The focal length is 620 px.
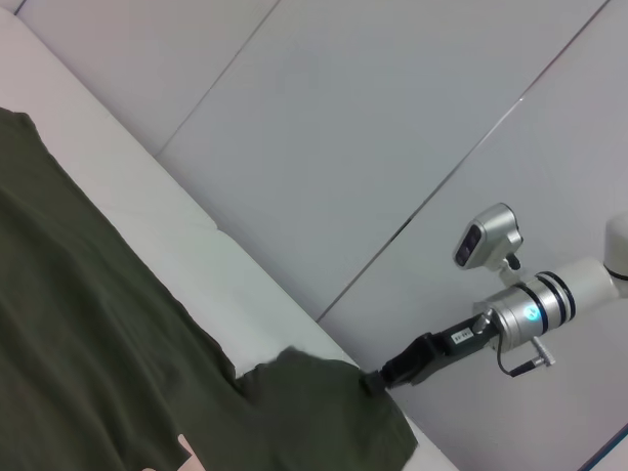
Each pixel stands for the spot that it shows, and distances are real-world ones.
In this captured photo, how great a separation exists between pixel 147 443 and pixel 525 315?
16.81 inches

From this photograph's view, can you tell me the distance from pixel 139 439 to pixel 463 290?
58.5 centimetres

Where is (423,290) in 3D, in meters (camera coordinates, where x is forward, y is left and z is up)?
(0.885, -0.155, -0.078)

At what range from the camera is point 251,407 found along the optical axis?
50.2cm

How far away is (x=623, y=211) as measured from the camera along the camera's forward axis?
0.817m

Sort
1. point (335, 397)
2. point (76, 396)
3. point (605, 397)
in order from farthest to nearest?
point (605, 397) → point (335, 397) → point (76, 396)

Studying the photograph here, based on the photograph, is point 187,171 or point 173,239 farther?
point 187,171

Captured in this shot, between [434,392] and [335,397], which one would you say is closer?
[335,397]

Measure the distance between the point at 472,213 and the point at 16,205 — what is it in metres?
0.586

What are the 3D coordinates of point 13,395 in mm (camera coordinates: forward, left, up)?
(343, 165, -88)

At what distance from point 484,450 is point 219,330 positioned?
0.440 meters

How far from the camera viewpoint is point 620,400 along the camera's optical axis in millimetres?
805

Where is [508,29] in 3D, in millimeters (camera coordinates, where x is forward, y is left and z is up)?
(870, -266, 283)

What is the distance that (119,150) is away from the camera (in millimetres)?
901

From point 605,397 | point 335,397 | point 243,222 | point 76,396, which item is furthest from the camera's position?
point 243,222

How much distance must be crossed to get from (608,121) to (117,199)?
2.061ft

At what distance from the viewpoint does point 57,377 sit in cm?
37.5

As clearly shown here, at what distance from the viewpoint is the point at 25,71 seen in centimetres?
88.1

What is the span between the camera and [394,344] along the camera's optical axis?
0.893 metres

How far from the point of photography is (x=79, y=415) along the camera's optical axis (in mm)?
363

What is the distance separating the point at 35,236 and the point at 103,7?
2.294 feet

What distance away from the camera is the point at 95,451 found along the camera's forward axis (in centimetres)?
35.0

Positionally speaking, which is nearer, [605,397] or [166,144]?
[605,397]
